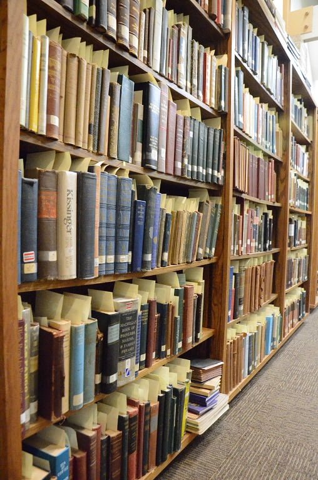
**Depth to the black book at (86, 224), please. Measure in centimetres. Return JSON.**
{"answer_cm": 125.5}

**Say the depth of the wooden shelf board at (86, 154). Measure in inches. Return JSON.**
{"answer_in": 51.3}

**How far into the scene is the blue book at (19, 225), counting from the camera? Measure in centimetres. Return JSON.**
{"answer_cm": 111.8}

